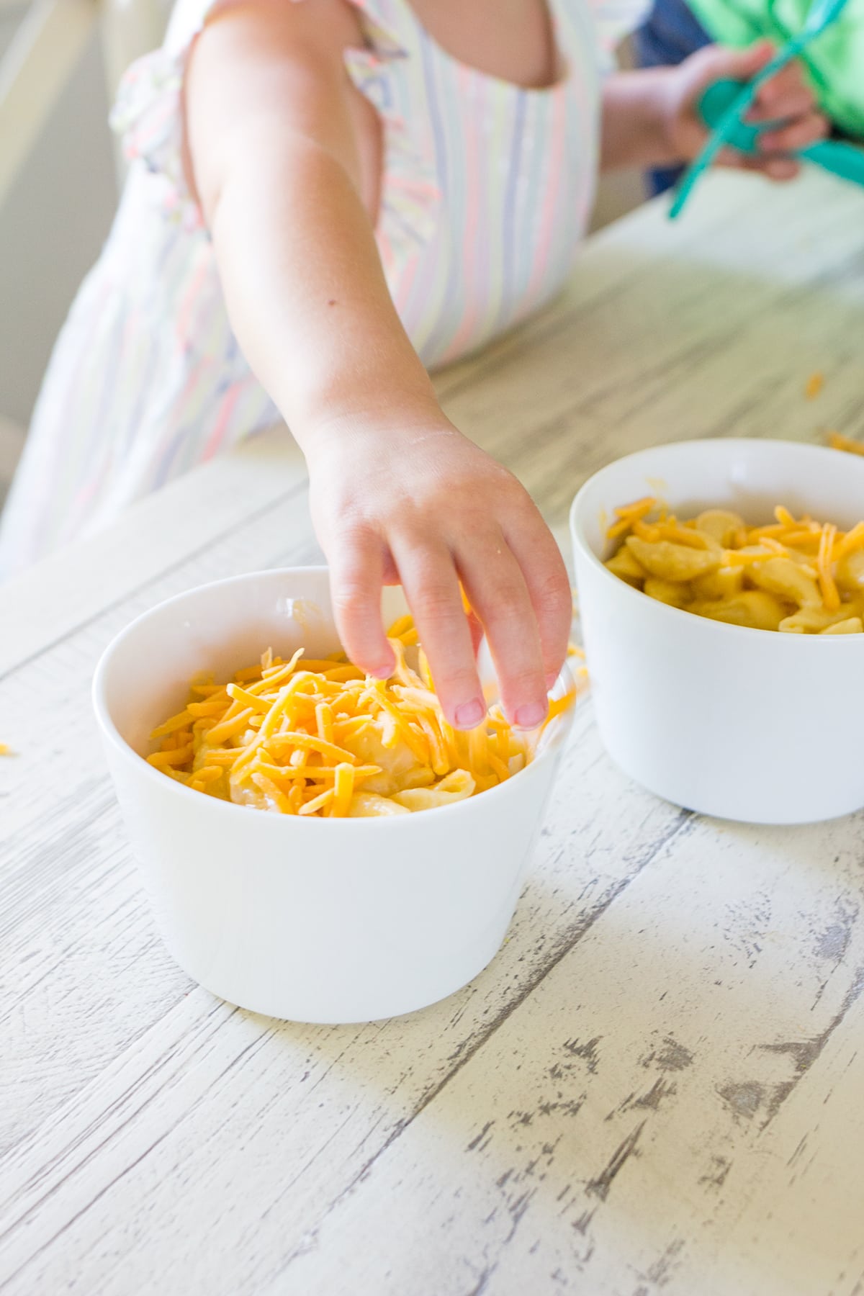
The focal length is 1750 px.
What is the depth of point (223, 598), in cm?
45.0
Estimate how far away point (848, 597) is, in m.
0.481
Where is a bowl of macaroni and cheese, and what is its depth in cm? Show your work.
Location: (315, 801)
Endpoints: (129, 626), (482, 965)
Span in the image = √((482 − 129)² + (965 − 626)²) = 489 px
Actual span ≈ 11.3 cm
Depth = focal length × actual span ÷ span in the image = 1750 × 11.3 ÷ 489 = 40.4 cm
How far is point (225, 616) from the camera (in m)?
0.451
